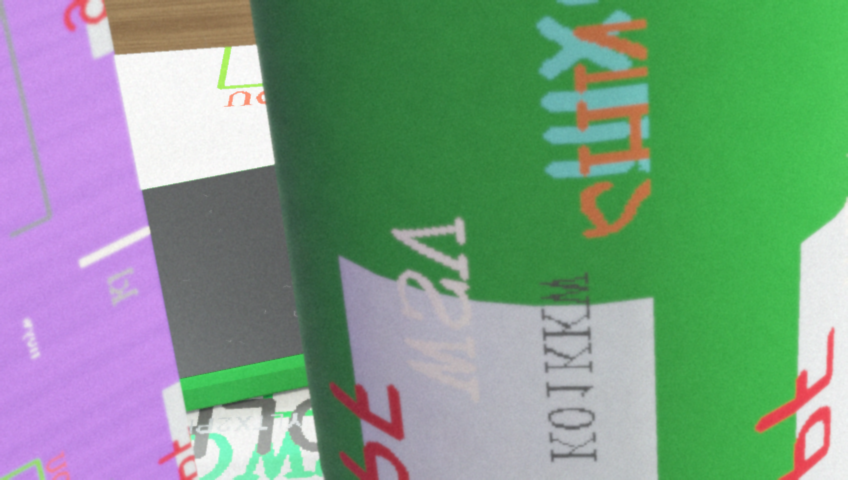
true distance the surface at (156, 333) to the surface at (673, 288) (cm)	6.7
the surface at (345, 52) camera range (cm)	24.5
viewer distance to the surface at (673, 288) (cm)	25.4
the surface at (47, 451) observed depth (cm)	23.7
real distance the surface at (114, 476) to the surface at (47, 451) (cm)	1.2
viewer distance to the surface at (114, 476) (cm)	24.6
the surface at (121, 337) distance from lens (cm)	23.8
